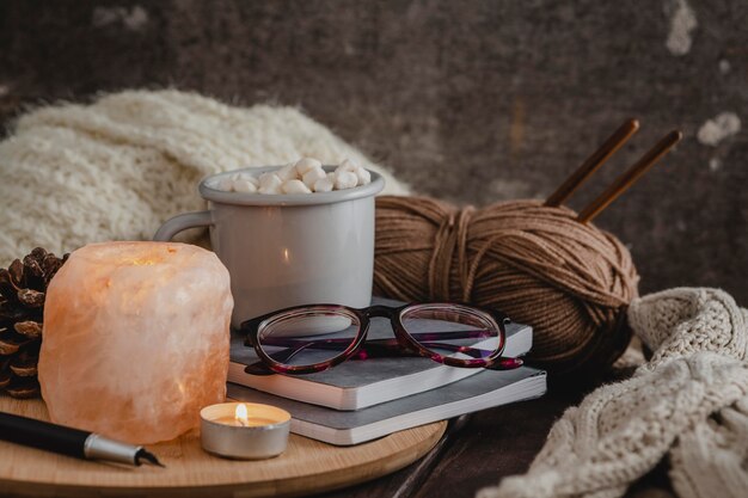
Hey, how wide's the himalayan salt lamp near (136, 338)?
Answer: 8.7 cm
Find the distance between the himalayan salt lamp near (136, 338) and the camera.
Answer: 59.4 cm
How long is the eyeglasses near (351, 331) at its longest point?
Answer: 12.5 cm
